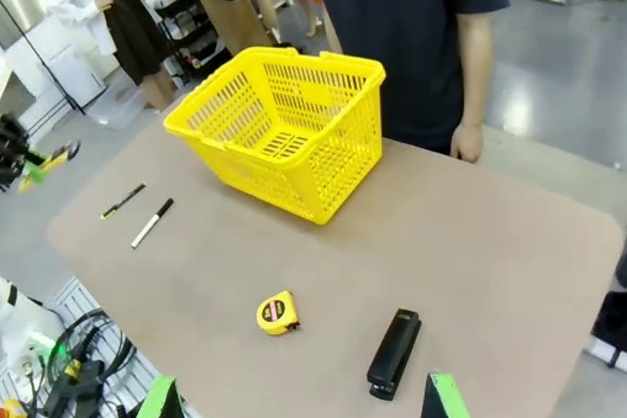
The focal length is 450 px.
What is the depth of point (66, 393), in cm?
87.4
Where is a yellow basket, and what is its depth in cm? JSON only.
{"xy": [284, 122], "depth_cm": 94.7}
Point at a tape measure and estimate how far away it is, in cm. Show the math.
Location: (278, 317)
Edges: (258, 323), (294, 307)
Span in the image = √((294 − 258)² + (323 − 307)²) = 39 px
Real span ≈ 5.9 cm
Distance = focal length × real span ÷ span in the image = 450 × 5.9 ÷ 39 = 68.1 cm
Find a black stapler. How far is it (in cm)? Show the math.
Location: (388, 366)
Edges: (376, 396), (409, 310)
Span in the image = √((409 − 376)² + (396 − 310)²) = 92 px
Real span ≈ 12.0 cm
Distance = focal length × real span ÷ span in the image = 450 × 12.0 ÷ 92 = 58.7 cm
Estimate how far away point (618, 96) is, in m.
1.891
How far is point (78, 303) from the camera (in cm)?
109.5
